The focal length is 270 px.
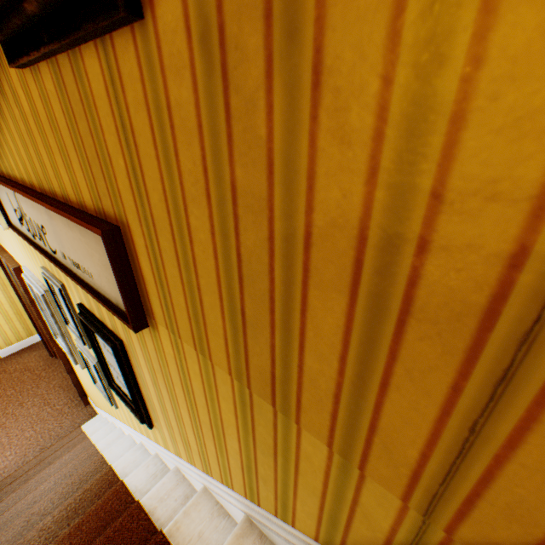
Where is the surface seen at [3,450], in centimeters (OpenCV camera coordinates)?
(-363, 241, 368)

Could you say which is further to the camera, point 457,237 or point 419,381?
point 419,381

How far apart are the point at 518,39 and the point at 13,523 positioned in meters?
3.57

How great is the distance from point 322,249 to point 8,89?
1448mm

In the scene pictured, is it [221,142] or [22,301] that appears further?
[22,301]

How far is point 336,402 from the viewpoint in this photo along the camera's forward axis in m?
0.54

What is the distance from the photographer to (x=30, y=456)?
11.9 feet

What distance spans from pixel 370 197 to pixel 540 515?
481 millimetres

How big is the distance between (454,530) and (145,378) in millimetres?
1416

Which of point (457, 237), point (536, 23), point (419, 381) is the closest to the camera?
point (536, 23)

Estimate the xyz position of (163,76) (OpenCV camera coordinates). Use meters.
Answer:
(-0.20, -0.36, 0.50)

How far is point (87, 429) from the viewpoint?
369 cm

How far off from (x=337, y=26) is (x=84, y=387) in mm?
5080

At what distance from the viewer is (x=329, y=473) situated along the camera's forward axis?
661 millimetres

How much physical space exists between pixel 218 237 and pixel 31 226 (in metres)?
1.79

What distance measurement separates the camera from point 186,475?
5.63 feet

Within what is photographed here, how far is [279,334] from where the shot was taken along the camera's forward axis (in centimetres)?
57

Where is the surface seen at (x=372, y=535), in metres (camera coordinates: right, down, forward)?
(0.24, 0.62, 0.64)

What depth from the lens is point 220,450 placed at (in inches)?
44.0

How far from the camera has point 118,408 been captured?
2578mm

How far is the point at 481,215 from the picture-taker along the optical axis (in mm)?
281

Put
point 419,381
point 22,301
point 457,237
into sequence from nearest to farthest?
point 457,237, point 419,381, point 22,301

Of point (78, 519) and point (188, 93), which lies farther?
point (78, 519)
